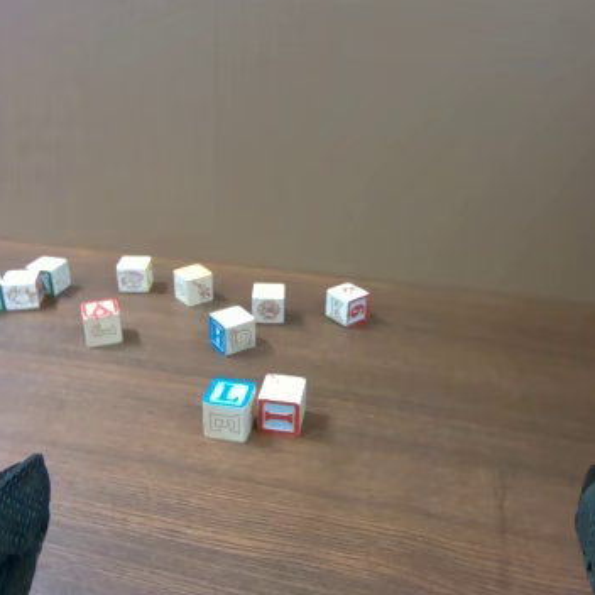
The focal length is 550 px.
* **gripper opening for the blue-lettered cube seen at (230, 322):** 3.8 cm.
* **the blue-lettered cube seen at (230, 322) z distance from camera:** 47.0 cm.
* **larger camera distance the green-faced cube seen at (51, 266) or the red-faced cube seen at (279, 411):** The green-faced cube.
